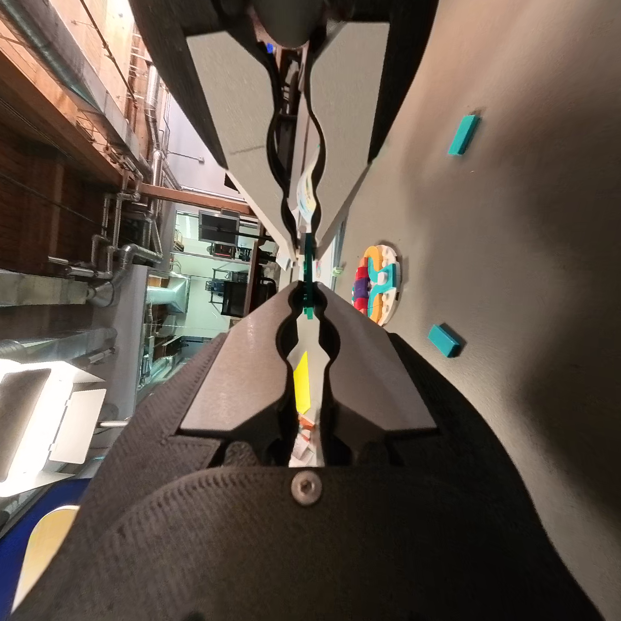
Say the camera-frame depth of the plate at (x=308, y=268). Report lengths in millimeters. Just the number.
140
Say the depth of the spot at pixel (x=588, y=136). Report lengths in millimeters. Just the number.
80
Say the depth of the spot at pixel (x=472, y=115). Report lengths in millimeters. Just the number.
124
